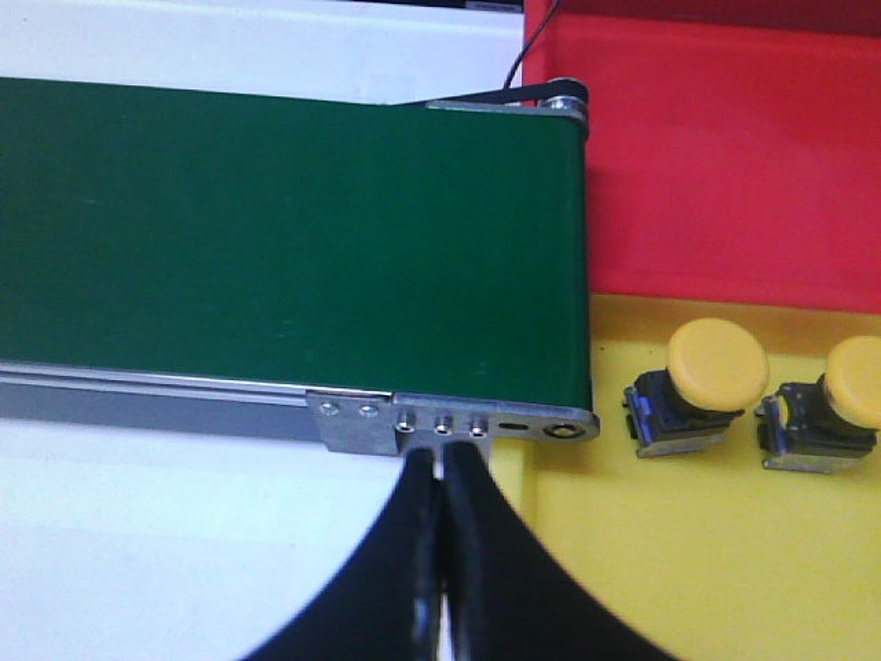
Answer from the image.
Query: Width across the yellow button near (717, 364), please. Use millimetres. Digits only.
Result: 37
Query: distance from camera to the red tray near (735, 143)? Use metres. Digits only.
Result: 0.412
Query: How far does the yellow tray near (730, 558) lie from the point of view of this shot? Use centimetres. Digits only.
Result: 29.8
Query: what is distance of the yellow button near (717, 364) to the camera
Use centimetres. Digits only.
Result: 25.9
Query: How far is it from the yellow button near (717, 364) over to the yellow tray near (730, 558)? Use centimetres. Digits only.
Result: 9.7
